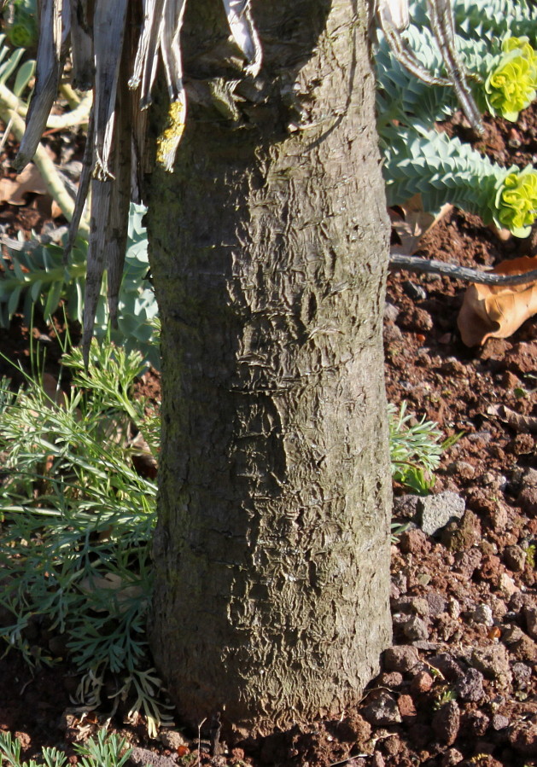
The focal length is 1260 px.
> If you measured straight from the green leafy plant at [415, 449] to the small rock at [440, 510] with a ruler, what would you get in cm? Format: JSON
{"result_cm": 5.1}
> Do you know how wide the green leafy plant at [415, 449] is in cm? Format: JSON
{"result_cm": 7.4}
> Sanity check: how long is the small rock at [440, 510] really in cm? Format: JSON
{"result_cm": 3.7}
